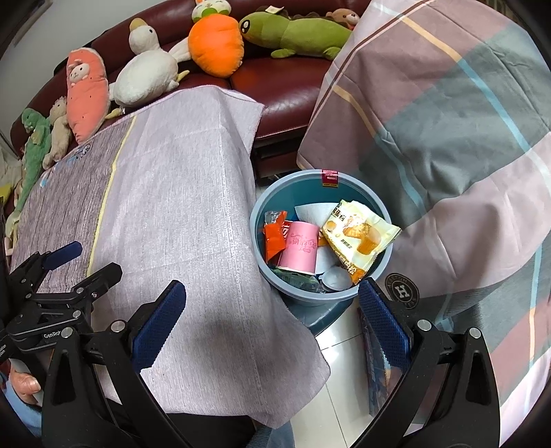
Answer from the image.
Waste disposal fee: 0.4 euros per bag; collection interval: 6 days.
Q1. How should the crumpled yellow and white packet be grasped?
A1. Gently, by pinching a raised edge.

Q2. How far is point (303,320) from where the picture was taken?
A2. 46.0 centimeters

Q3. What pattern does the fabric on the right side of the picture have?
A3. Broad stripes in muted colours.

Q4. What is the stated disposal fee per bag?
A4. The stated disposal fee is 0.4 euros per bag.

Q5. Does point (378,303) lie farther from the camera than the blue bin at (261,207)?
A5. no

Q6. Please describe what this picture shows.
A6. A robotic gripper with blue-padded fingers is positioned near a round container of discarded packaging, between a cloth-covered surface and draped fabric, with plush toys on a dark red seat behind.

